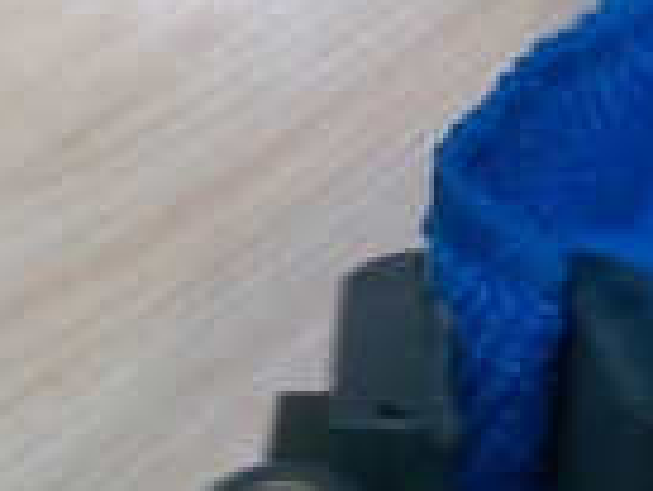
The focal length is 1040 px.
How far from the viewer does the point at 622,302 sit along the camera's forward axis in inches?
3.55

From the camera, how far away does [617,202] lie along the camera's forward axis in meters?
0.13

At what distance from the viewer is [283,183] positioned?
152mm

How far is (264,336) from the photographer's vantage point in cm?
13.9

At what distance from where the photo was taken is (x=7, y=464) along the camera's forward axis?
0.434ft

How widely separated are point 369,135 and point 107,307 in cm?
4.6

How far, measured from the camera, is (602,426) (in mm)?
80

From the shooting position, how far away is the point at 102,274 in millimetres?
146

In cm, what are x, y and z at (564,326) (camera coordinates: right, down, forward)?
(2.2, 0.7, 9.3)

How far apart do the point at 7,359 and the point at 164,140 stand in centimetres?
4.0

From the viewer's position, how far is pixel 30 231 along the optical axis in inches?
5.94

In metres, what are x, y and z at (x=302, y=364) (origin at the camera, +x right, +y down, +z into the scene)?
(-0.003, 0.016, 0.136)

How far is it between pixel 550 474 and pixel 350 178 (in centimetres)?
6.9

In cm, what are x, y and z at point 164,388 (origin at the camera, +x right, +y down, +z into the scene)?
(-2.1, 1.9, 13.6)

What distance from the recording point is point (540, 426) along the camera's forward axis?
0.09 meters
